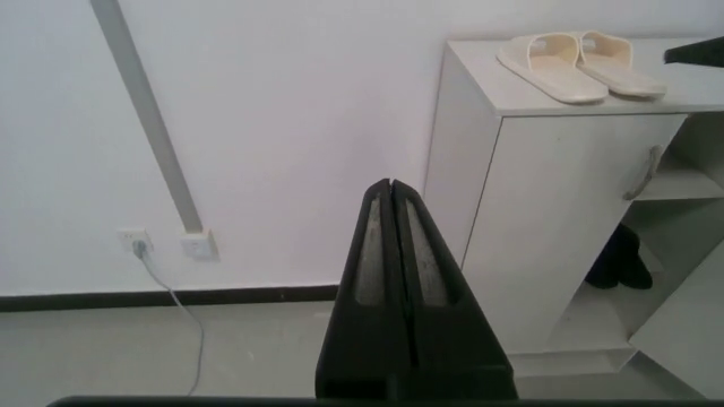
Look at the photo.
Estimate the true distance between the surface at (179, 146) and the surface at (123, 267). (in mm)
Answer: 488mm
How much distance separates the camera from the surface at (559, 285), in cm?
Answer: 73cm
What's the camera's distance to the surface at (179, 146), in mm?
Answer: 816mm
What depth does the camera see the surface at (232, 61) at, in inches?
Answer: 28in
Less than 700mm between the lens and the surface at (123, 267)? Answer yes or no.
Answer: No
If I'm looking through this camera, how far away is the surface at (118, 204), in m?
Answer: 0.92m
